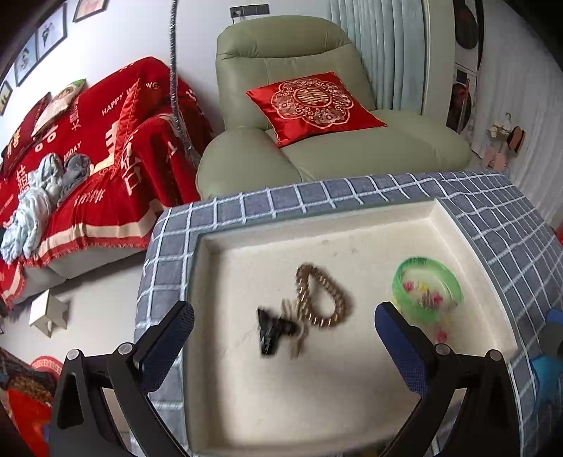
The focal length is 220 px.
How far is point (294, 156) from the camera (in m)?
0.593
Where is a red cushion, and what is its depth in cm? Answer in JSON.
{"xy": [305, 107], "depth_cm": 65.6}
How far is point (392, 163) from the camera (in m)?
0.525
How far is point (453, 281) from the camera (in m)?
0.164
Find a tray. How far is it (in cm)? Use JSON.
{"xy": [341, 397], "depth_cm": 13.1}
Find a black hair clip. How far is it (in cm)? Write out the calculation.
Pixel: (272, 327)
Edge pixels: (259, 332), (297, 328)
Apparent span = √((297 − 259)² + (332 − 328)²) = 38 px
Real span ≈ 3.0 cm
Depth = focal length × real span / apparent span = 220 × 3.0 / 38 = 17.4 cm
